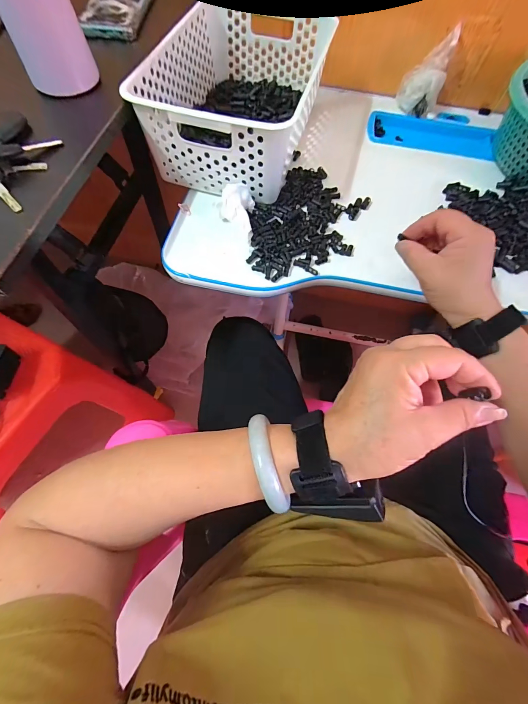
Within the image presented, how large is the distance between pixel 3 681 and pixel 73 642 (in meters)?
0.030

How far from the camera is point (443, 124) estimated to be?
0.552m

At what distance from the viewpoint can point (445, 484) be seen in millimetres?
399

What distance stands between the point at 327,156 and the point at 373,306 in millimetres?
541

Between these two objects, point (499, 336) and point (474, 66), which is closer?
point (499, 336)

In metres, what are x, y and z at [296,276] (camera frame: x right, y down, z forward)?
(0.041, -0.095, 0.386)

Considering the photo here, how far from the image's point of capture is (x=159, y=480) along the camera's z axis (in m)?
0.217

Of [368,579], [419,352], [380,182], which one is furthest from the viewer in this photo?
[380,182]

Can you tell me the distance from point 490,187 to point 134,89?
516 mm

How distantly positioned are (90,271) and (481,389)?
0.601 meters

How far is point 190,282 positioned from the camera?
0.387 m

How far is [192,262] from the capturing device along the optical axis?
0.394 meters

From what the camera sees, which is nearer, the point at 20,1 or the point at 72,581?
the point at 72,581

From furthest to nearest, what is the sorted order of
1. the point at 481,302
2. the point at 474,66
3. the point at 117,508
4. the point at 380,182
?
the point at 474,66 → the point at 380,182 → the point at 481,302 → the point at 117,508

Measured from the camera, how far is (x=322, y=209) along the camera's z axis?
0.428 meters

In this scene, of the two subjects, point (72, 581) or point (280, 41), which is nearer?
point (72, 581)

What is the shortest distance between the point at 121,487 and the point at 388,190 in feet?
1.670

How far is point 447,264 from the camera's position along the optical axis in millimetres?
293

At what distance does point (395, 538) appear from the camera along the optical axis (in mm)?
306

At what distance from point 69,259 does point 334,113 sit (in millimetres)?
528

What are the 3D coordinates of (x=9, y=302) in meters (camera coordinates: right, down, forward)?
(-0.896, -0.173, 1.081)

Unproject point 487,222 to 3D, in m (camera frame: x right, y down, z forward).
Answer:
(0.307, -0.177, 0.421)

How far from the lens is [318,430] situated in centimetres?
20.3
